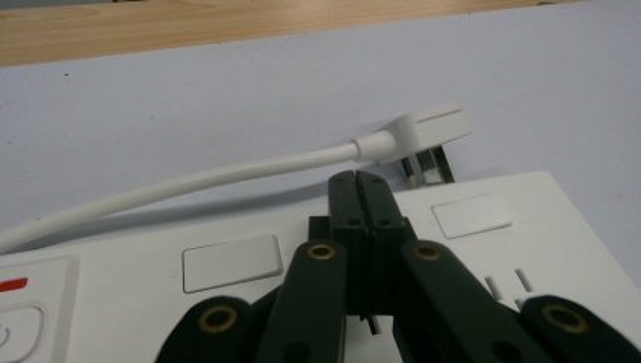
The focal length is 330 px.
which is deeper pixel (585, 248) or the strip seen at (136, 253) Pixel (585, 248)
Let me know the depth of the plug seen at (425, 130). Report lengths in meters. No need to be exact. 0.14 meters
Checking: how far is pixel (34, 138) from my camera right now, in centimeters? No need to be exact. 15 centimeters
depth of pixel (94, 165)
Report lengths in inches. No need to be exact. 6 inches
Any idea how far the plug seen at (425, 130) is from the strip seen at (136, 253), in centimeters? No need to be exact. 11 centimeters
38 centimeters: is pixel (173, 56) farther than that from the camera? Nope
